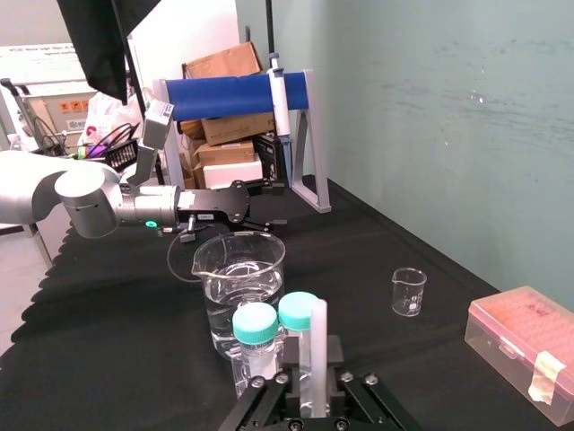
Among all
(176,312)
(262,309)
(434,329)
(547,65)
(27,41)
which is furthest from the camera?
(27,41)

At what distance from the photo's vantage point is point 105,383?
1.203 ft

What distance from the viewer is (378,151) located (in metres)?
1.179

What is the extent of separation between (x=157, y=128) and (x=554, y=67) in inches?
26.44

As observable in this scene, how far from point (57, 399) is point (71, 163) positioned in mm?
302

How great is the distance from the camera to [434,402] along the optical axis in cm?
33.4

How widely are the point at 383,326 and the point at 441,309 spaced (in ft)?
0.282

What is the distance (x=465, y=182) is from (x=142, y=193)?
73.3 cm

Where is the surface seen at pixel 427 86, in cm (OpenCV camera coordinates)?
(35.3, -34.7, 90.6)

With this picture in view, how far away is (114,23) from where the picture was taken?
1076mm

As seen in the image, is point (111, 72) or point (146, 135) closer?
point (146, 135)

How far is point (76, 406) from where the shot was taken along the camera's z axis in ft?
1.132

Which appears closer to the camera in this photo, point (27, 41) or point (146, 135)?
point (146, 135)

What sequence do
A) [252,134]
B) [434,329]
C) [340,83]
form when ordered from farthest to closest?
[252,134] > [340,83] > [434,329]

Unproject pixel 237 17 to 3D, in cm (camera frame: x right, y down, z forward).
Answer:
(-37.1, -141.6, 243.8)

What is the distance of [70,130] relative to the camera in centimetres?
170.1

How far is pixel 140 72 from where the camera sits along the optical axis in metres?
2.380

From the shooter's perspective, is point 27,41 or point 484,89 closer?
point 484,89

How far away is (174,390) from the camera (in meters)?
0.357

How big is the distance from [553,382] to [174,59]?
2665 millimetres

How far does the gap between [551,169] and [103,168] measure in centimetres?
76.3

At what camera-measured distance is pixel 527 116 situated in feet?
2.209

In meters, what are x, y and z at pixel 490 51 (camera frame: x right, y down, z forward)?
(0.411, -0.350, 0.721)
